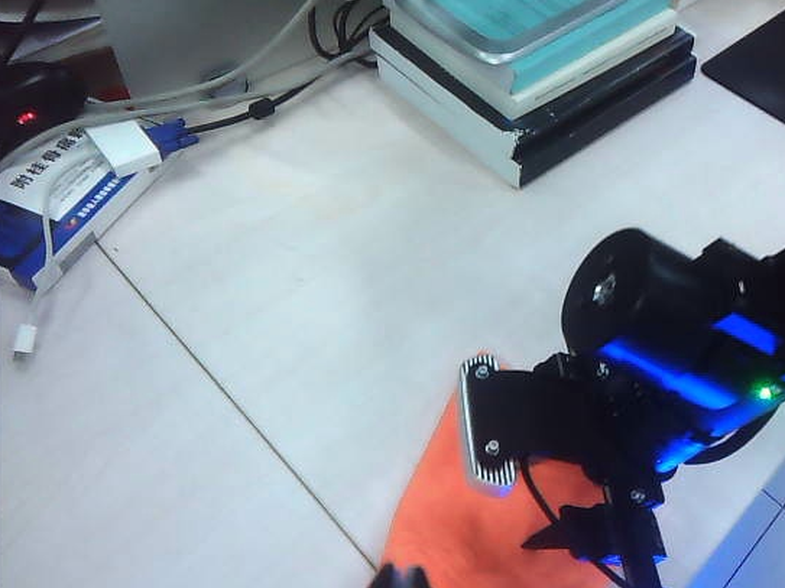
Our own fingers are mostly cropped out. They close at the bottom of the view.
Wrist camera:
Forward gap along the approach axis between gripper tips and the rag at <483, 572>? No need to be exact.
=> 0.22 metres along the approach axis.
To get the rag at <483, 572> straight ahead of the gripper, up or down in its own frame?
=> Go down.
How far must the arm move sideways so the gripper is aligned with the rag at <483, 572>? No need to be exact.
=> Just about 0.02 metres to the right.
